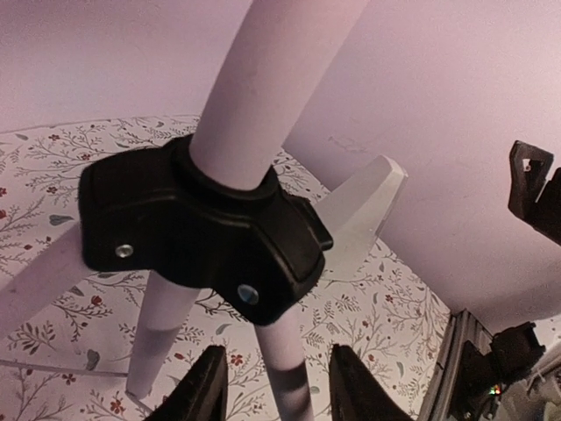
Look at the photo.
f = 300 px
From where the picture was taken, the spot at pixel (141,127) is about 51.3 centimeters away.
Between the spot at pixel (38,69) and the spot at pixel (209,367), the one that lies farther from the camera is the spot at pixel (38,69).
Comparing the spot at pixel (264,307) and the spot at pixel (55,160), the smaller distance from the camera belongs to the spot at pixel (264,307).
